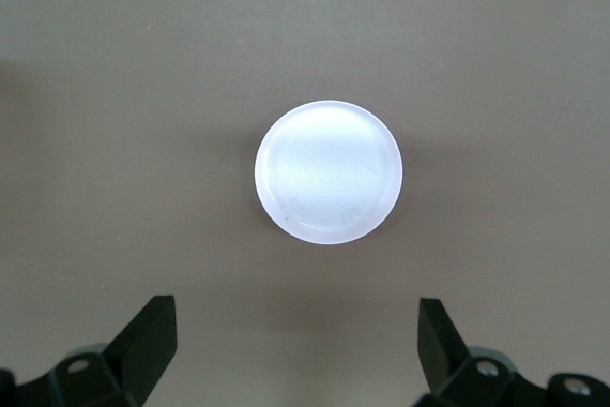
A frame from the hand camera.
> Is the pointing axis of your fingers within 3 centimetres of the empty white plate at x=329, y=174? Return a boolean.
true
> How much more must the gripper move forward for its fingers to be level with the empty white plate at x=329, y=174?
about 0.369 metres
